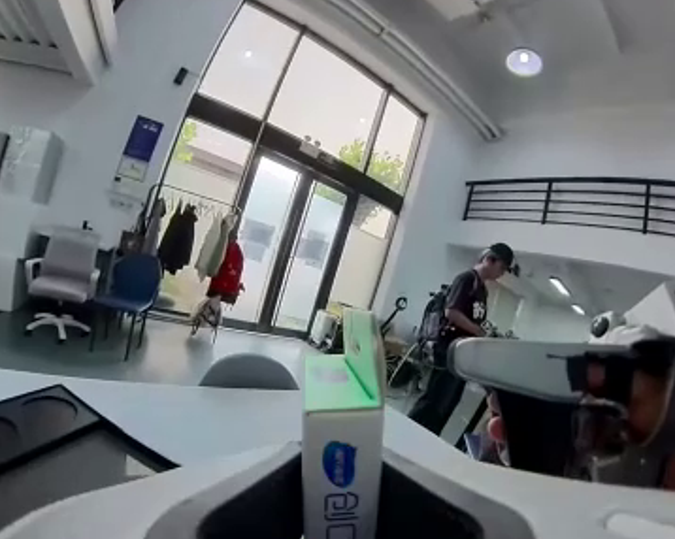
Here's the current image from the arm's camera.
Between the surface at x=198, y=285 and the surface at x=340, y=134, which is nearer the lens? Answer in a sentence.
The surface at x=198, y=285 is closer to the camera.
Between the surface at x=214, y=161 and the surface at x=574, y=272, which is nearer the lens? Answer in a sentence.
The surface at x=214, y=161 is closer to the camera.
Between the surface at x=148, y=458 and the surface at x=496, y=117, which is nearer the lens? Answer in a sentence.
The surface at x=148, y=458 is closer to the camera.
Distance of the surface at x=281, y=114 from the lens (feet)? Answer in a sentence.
I'd say 12.0 feet.
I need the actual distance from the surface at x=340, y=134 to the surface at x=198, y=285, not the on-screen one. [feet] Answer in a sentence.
They're about 9.8 feet apart.
